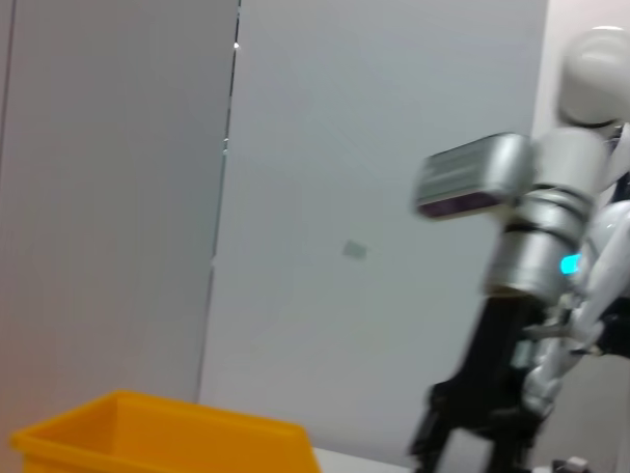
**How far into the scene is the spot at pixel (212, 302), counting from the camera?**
89.1cm

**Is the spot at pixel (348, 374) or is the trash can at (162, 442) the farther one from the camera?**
the spot at pixel (348, 374)

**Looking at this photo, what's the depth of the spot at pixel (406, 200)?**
82.3cm

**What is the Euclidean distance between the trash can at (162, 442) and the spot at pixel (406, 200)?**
42.8cm

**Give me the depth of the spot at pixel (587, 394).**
246.0cm

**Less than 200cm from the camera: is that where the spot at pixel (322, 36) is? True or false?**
true

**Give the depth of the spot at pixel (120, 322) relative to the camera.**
68.2cm

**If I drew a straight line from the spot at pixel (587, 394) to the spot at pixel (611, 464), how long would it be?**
27.5cm

